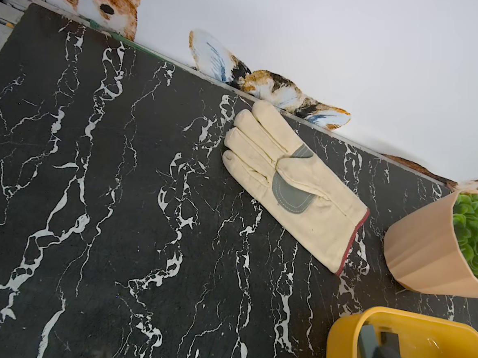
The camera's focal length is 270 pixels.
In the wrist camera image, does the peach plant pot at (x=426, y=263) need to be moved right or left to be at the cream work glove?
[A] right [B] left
B

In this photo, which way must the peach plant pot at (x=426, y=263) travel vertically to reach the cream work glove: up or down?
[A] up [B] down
A

